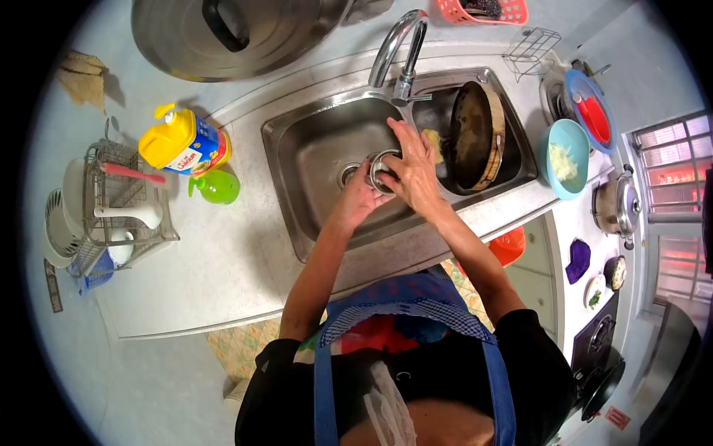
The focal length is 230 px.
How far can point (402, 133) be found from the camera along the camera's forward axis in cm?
34.0

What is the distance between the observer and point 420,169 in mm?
341

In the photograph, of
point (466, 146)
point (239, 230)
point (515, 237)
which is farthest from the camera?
point (515, 237)

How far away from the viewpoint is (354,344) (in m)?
0.23

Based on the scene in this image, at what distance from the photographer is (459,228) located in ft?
1.15

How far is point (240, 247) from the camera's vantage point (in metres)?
0.52

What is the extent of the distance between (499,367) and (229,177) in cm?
63.2

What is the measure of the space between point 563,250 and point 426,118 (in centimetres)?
69.3

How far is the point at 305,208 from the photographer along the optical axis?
72.5cm

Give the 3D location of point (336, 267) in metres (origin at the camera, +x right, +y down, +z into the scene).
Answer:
(-0.064, 0.080, 0.388)

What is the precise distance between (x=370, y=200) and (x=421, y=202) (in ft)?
0.37

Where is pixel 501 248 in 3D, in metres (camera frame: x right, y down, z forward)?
(0.473, 0.102, 0.739)

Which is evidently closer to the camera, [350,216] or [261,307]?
[350,216]

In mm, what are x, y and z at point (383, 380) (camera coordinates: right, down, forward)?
(9, 144, 169)

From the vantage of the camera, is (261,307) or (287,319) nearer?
(287,319)

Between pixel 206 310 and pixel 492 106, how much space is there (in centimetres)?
95.7

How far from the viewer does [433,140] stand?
0.71 m

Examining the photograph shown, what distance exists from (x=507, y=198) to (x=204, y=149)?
2.604 feet

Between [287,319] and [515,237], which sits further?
[515,237]

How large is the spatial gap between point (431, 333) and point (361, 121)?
66.0 cm

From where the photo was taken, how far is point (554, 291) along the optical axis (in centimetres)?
66.8

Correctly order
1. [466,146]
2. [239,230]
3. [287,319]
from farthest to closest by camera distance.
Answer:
[466,146], [239,230], [287,319]

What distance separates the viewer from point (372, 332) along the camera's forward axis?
10.16 inches
